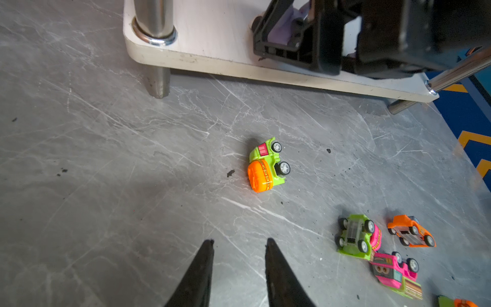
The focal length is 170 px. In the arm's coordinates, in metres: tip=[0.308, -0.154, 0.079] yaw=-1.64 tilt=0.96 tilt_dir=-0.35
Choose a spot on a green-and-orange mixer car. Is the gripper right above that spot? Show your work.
Green-and-orange mixer car: pixel (266, 166)
Spot straight below the gripper: (209, 245)
Offset right in the image ≈ 0.047 m
Offset up in the image ≈ 0.064 m
Image right, in the arm's axes = (cos(yaw), sin(yaw)) = (cos(-1.64), sin(-1.64)) = (-0.069, -0.998)
Image up, in the arm's axes = (-sin(yaw), cos(yaw)) = (0.998, -0.069)
Move = offset right × image right + offset up × image up = 0.047 × (-0.069, -0.998) + 0.064 × (0.998, -0.069) = (0.061, -0.051) m
New position = tip + move = (0.308, -0.154) + (0.061, -0.051) = (0.369, -0.205) m
Distance to move = √(0.061² + (-0.051)²) = 0.080 m
Lined up (within 0.02 m)? 0.080 ≥ 0.02, so no
